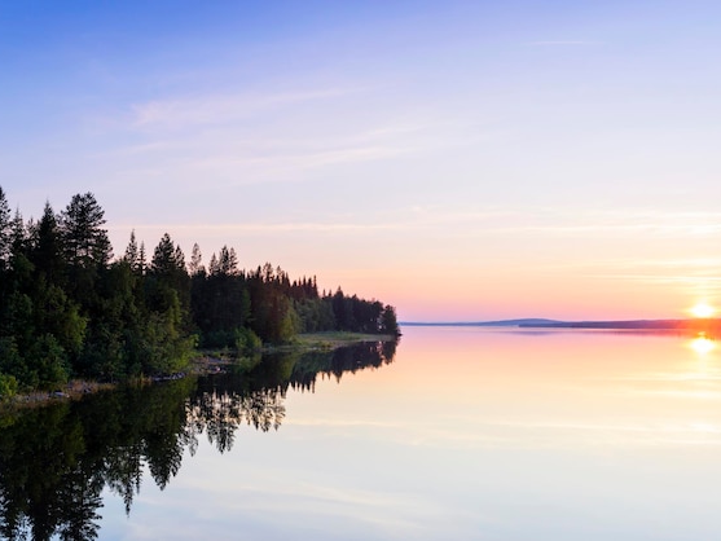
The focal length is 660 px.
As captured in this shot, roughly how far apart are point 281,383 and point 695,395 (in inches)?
1454

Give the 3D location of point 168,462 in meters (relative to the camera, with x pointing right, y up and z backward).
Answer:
(-8.79, -8.81, -30.29)

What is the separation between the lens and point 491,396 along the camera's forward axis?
5331cm

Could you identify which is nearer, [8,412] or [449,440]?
[449,440]

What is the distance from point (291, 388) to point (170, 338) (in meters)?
17.8

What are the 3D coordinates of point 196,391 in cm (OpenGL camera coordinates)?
(-1434, -1055, -5766)

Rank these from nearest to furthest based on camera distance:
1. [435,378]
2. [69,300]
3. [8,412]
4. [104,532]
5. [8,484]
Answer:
[104,532]
[8,484]
[8,412]
[69,300]
[435,378]

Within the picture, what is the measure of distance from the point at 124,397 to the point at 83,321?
8.45 m

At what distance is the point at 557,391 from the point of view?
5771cm

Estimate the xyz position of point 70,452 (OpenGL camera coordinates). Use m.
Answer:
(-13.88, -8.70, -31.51)

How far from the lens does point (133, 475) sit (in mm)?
27745

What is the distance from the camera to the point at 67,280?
193 ft

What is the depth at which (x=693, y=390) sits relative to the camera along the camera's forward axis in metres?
59.6

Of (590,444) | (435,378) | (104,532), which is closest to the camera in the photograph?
(104,532)

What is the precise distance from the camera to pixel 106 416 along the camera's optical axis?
42114mm

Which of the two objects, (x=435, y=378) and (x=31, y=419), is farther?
(x=435, y=378)

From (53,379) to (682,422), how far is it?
1732 inches

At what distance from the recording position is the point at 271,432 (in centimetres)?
3830

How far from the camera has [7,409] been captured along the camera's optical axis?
42186mm

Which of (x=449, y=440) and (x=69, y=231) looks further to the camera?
(x=69, y=231)

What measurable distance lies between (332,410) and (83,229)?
3297 cm

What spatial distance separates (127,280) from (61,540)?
5076 centimetres

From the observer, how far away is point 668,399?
174ft
